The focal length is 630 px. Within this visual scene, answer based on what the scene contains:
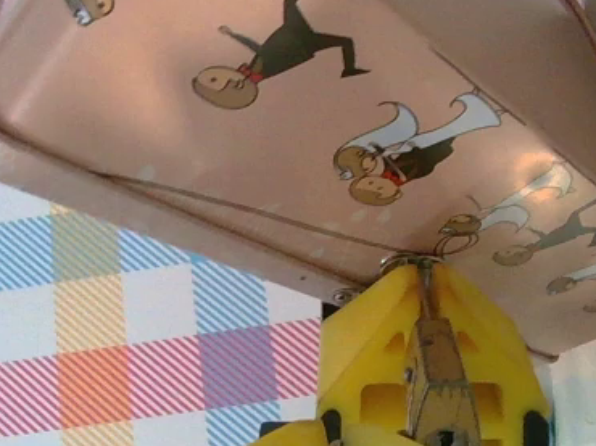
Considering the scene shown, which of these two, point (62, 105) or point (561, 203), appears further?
point (561, 203)

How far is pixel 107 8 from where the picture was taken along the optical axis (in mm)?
108

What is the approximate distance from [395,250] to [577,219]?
4.7 cm

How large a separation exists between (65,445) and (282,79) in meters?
0.746

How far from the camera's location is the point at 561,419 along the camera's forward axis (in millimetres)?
469

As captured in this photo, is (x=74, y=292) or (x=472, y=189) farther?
(x=74, y=292)

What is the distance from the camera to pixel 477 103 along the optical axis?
0.130 m

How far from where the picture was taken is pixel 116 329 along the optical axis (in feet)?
2.539

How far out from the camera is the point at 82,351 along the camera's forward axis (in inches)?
30.46

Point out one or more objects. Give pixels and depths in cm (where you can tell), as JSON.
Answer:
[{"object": "pink tin", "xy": [302, 24]}, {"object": "padlock", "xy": [443, 395], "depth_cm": 11.7}]

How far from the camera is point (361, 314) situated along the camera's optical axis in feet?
0.512

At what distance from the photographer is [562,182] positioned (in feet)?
0.489

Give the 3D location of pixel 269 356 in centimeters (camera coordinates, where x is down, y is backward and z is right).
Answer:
(15.6, -74.4, -3.2)

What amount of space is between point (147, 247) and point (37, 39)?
69.3 cm

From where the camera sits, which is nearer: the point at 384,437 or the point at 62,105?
the point at 384,437

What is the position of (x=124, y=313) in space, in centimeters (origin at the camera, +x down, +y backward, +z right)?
(10.9, -77.7, -20.9)

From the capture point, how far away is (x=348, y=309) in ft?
0.536

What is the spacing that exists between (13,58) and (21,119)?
12 millimetres
